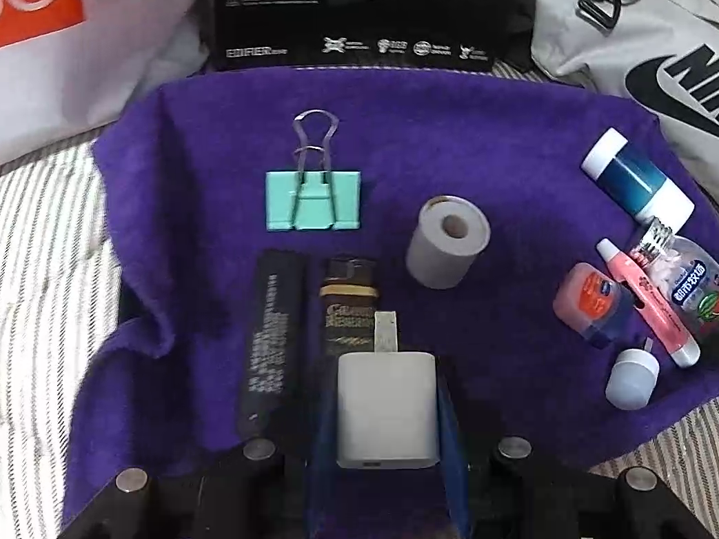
If you average the pixel positions of the grey tape roll and the teal binder clip, is the result to the left or right of the grey tape roll?
Answer: Left.
When painting this scene from back to front, would the white charger plug be painted before the teal binder clip?
Answer: No.
Putting the teal binder clip and the grey tape roll in a lunchbox without changing their sideways order in the image, on which side does the teal binder clip end up: left or right?
Answer: Left.
